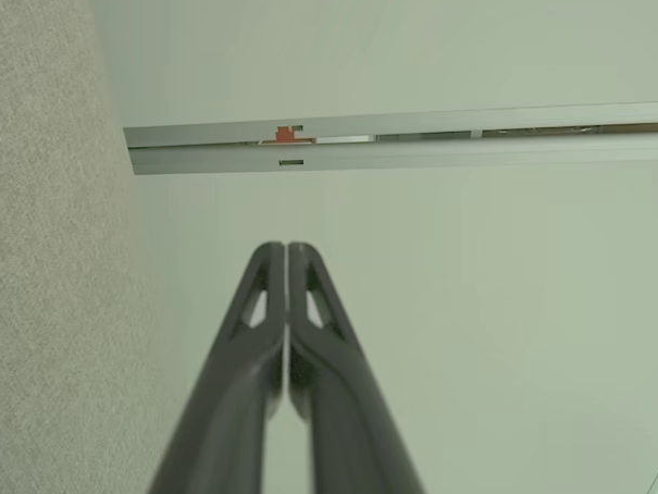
Work out how far the point at 617,457 is from the camera's viewpoint. (Unit: m)
Answer:
1.091 metres
Is the point at 475,12 more in the foreground than the point at 29,441? Write 1 for yes and 0 for no.
Answer:
0
Report the depth difference of the point at 458,325 with respect to the point at 79,147. (Unit: m)
Answer:
0.626 metres
is the point at 343,232 behind the point at 61,300 depth-wise
Write 1 for yes and 0 for no.
Answer:
1
If you stretched a string from the point at 475,12 straight to the point at 79,147, how long would it be? (Unit: m)
Answer:
0.529 metres
